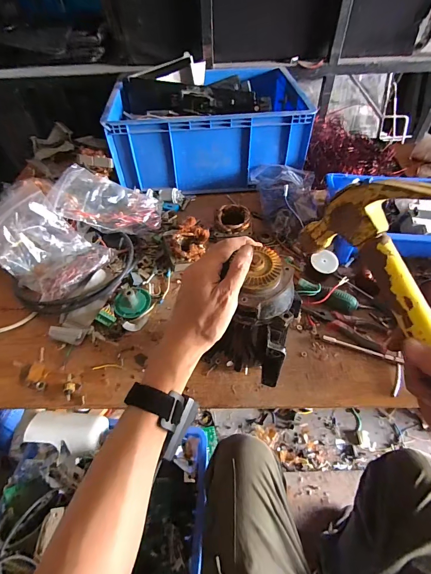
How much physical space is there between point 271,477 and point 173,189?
658 millimetres

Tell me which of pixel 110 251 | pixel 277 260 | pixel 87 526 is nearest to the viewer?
pixel 87 526

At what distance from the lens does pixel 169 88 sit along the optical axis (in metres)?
0.776

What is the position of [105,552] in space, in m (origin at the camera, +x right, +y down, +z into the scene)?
(-0.087, 0.210, 0.243)

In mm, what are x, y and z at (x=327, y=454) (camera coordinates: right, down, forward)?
(391, 585, 1070)

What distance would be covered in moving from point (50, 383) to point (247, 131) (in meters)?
0.643

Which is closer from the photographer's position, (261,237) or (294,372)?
(294,372)

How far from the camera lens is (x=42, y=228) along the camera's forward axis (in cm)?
58.3

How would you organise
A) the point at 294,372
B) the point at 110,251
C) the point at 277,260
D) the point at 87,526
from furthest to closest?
the point at 110,251, the point at 294,372, the point at 277,260, the point at 87,526

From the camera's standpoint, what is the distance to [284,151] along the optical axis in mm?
742

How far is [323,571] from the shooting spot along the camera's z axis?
756mm

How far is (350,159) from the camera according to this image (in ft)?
2.457

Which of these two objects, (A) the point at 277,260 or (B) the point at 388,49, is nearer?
(A) the point at 277,260

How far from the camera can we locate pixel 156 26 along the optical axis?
83.1 cm

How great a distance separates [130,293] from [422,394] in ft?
1.493

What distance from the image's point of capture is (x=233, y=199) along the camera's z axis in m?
0.789

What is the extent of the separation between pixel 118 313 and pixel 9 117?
37.11 inches

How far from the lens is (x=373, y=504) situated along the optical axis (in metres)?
0.605

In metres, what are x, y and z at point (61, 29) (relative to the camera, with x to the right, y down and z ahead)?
(-0.443, -0.739, 0.880)

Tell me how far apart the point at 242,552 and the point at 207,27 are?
3.914 feet

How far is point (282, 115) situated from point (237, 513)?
787mm

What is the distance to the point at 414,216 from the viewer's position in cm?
57.1

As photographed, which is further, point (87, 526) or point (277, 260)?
point (277, 260)
